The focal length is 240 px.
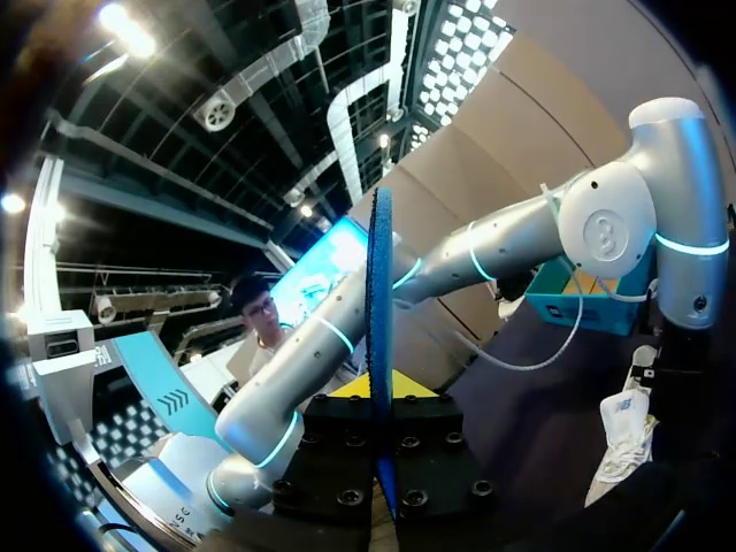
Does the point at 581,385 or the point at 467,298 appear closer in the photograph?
the point at 581,385

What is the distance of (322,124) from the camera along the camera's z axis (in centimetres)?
441.8

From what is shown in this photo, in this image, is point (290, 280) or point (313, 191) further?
point (313, 191)

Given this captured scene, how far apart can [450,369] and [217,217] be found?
575.4cm

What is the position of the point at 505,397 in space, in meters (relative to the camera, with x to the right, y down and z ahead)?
(0.365, 0.345, 0.606)

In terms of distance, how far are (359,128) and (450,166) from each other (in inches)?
174.57

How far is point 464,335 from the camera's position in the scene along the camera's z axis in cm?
208.6

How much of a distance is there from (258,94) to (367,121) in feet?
10.10

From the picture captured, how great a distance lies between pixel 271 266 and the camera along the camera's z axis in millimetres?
6543

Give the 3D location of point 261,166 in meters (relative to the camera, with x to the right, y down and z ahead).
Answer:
(-2.807, -2.673, 4.576)

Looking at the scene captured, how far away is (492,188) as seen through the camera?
6.611 feet

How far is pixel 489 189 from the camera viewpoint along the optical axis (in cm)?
201.5

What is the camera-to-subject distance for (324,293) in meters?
1.81

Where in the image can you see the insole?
(380, 298)

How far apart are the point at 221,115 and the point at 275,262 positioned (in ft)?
14.38

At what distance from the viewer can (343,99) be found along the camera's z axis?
372.7cm

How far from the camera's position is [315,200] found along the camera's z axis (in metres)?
6.22

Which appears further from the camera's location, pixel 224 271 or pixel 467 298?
pixel 224 271
